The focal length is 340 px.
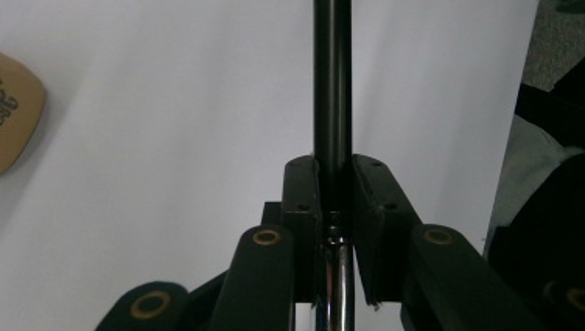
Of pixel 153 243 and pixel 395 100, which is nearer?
pixel 153 243

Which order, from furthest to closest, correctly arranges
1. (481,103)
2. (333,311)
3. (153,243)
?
(481,103) → (153,243) → (333,311)

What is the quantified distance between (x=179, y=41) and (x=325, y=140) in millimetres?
194

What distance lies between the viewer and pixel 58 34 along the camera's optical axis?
241mm

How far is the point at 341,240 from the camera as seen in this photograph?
90 millimetres

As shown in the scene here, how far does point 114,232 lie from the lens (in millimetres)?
211

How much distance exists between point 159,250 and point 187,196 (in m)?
0.037

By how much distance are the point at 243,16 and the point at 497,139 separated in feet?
0.645

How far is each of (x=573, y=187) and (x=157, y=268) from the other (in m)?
0.344

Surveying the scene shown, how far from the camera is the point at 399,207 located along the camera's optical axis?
73 millimetres

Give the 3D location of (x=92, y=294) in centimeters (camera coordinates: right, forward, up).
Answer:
(-12.0, 20.3, -7.7)

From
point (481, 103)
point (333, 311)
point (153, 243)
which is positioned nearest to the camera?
point (333, 311)

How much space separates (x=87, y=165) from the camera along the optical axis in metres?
0.220

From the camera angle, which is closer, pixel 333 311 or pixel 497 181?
pixel 333 311

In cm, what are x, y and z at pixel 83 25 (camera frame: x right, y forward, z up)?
(-15.0, 24.3, 10.0)

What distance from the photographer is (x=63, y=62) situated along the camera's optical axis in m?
0.236

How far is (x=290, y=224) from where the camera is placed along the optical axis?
72 millimetres

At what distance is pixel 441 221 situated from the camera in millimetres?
212

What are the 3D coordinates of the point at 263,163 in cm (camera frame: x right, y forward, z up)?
(-1.9, 22.1, 0.1)

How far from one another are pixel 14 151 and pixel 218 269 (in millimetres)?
145

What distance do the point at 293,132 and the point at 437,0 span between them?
149 mm

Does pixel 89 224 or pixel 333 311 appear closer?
pixel 333 311

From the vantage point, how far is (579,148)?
355 mm
